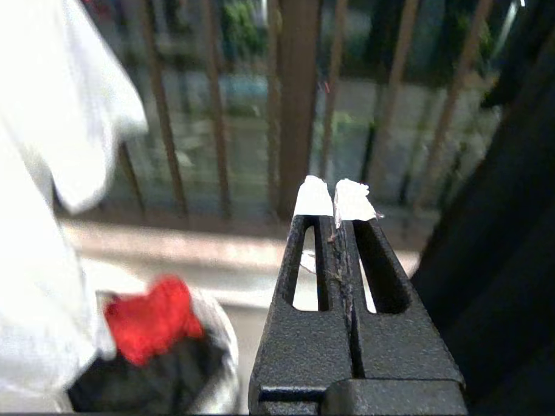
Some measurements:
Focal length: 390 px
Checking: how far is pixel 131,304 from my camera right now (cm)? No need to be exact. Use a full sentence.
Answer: From the lens, pixel 131,304 is about 89 cm away.
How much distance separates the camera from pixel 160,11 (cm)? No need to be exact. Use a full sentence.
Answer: Along the camera's viewing axis, pixel 160,11 is 83 cm out.
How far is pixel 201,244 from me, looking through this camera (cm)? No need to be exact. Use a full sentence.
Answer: From where the picture was taken, pixel 201,244 is about 113 cm away.
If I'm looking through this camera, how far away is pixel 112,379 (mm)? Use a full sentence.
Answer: The camera sees pixel 112,379 at a depth of 808 mm.
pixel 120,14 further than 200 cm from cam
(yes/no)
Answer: No.
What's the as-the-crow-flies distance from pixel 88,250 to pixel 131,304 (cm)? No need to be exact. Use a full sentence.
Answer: A straight line from pixel 88,250 to pixel 131,304 would be 45 cm long.
